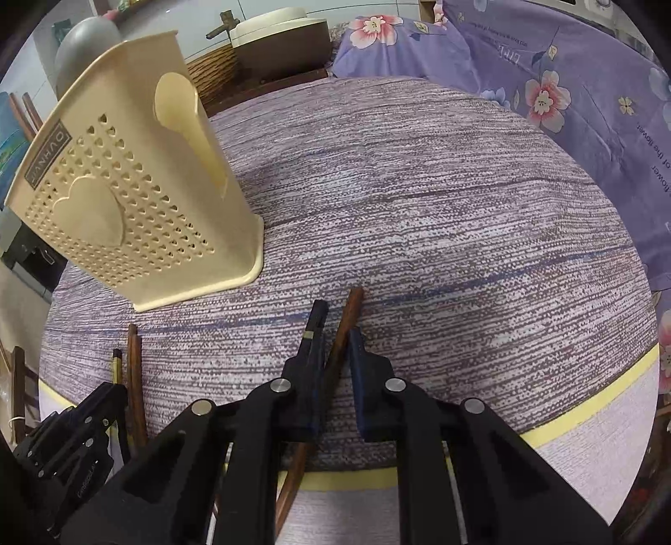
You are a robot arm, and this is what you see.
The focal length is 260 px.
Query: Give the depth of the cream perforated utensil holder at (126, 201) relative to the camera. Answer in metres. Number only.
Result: 0.088
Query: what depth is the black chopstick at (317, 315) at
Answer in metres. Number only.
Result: 0.129
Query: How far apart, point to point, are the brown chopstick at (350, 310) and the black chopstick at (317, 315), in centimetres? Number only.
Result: 1.7
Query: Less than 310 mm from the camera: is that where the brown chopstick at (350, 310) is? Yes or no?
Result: yes
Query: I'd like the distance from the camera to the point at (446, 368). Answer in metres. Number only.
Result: 0.109
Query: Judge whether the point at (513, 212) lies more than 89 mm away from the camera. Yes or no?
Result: yes
